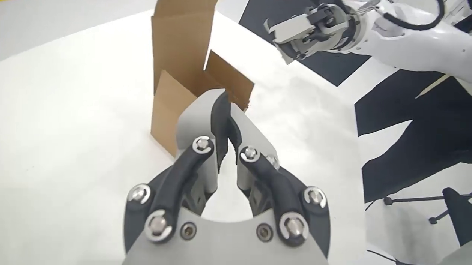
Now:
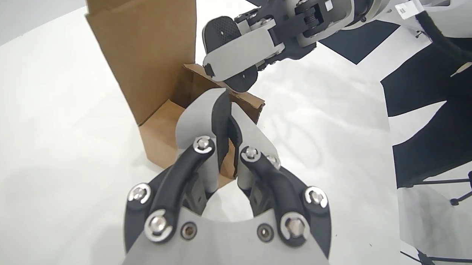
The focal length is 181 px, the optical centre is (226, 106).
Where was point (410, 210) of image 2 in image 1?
[390, 227]
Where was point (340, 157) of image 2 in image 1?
[319, 152]
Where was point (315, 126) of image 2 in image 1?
[299, 127]
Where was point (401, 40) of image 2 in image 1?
[380, 69]
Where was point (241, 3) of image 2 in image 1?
[241, 29]
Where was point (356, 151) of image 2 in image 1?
[332, 149]
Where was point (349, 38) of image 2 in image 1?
[331, 64]
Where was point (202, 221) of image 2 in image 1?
on the gripper
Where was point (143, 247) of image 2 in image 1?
on the gripper
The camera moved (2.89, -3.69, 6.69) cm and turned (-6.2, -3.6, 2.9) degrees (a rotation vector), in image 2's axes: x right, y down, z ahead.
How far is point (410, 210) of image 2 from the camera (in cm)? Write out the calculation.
Match in image 1: (390, 227)
Lens distortion: too large to triangulate
Depth by eye ≈ 109.7 cm
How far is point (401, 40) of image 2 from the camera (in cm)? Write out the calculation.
Match in image 1: (380, 69)
Lens distortion: too large to triangulate
Depth by eye ≈ 315.0 cm
